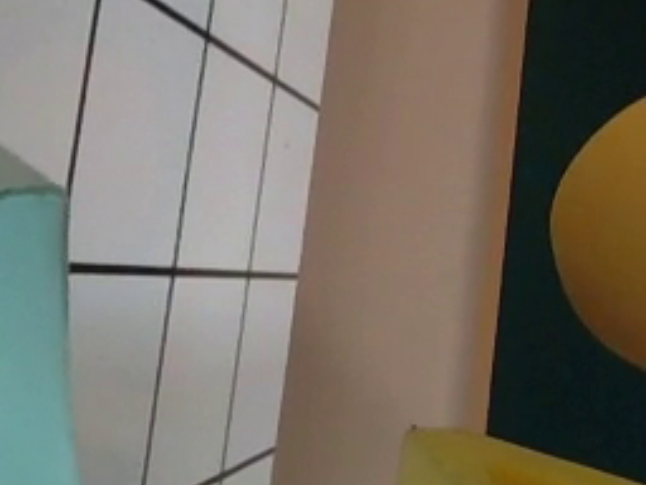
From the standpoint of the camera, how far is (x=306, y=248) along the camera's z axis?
63.7cm

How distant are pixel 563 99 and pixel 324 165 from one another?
0.152 metres

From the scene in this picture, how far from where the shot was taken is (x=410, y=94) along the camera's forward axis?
0.658m

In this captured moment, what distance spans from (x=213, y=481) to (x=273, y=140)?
173mm

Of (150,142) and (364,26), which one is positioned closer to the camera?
(150,142)

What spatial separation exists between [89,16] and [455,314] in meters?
0.384

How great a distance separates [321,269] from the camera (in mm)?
642

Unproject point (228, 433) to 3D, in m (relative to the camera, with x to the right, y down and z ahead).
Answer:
(-0.049, 0.095, 0.516)

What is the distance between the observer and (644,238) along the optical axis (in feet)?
2.068

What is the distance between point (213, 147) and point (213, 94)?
24mm

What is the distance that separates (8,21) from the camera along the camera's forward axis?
0.271 metres

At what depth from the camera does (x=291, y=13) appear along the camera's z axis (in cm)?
52.6

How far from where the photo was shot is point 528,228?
0.643 m

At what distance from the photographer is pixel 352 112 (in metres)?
0.653

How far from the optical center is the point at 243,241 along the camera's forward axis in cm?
50.0

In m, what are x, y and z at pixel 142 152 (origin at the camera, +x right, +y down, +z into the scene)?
(-0.067, -0.033, 0.369)

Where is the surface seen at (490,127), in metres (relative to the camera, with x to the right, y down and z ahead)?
(0.104, -0.073, 0.650)

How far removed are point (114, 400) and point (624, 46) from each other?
1.344 ft

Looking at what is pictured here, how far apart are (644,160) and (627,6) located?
96 millimetres
